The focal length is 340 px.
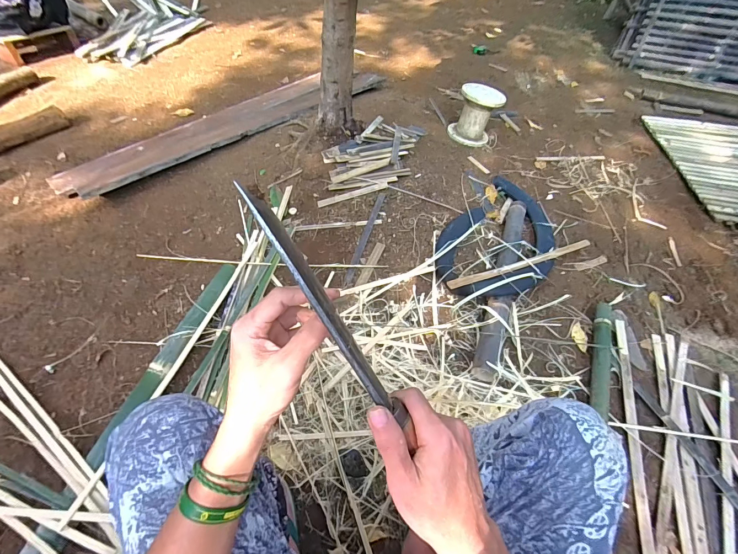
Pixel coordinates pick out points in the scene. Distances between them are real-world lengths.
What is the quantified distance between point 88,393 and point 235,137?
3.405 ft

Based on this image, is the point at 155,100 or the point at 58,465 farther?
the point at 155,100

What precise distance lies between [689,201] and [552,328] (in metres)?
1.12

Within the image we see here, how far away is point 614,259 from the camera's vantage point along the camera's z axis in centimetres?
124.1

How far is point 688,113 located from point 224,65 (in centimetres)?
276.8

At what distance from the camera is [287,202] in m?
1.20

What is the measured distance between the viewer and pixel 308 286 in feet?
0.86

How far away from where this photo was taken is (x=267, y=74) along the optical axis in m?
1.99

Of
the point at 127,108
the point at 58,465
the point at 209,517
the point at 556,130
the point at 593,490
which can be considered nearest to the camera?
the point at 209,517

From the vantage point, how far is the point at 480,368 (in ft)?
2.84

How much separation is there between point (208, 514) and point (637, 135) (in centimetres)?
244.2

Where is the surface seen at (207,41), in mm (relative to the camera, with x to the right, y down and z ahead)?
(-1039, -1513, 2206)

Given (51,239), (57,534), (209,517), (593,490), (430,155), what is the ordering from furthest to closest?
(430,155) > (51,239) > (57,534) > (593,490) > (209,517)

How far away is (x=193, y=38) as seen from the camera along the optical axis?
7.238 ft

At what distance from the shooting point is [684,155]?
1.73 meters

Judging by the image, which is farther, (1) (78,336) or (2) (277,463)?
(1) (78,336)

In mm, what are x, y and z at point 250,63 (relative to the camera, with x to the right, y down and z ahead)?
(-715, -1288, 2078)

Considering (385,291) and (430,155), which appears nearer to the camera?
(385,291)

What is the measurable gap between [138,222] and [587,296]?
150.4 cm

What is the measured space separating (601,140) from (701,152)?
50.7 cm

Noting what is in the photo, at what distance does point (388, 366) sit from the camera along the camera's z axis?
89.3 centimetres

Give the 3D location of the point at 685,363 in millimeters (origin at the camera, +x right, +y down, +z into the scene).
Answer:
(894, 246, 972)

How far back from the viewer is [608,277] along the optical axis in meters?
1.18
